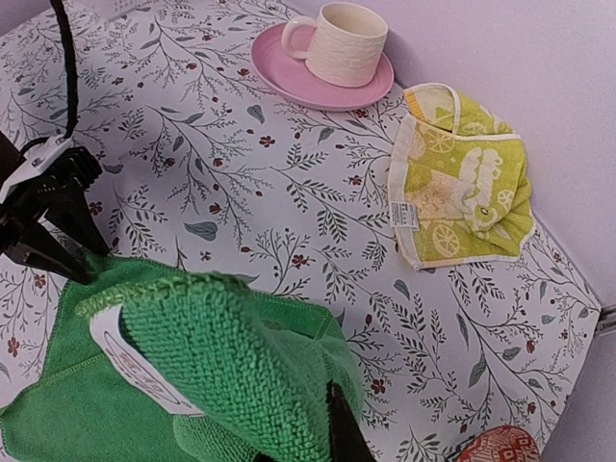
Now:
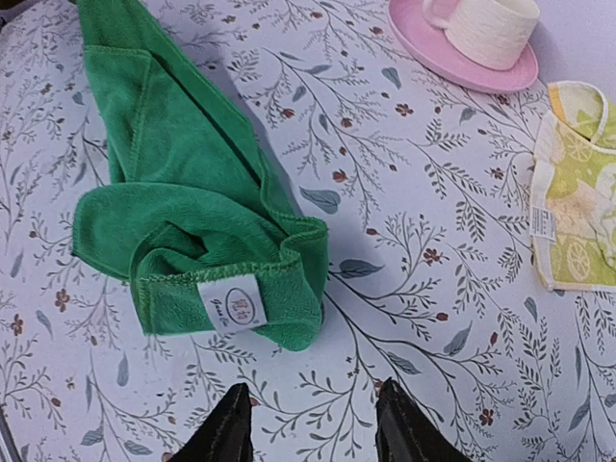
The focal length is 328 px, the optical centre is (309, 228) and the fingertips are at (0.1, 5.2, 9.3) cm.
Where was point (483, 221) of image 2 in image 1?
[344, 224]
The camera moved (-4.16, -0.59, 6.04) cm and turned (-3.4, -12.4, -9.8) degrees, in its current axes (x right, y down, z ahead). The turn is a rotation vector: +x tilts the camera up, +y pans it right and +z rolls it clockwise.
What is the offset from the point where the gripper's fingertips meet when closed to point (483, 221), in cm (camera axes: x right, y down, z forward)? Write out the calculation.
In image 1: (344, 224)
Lens distortion: too large to triangulate
Depth ≈ 25.3 cm
Right of the camera ≈ 14.8 cm
Down from the camera ≈ -0.6 cm
Offset = (right, down, depth) − fingertips = (14.8, -0.6, 25.3) − (0.1, 5.2, 9.3) = (14.7, -5.8, 16.0) cm
Between the fingers? no
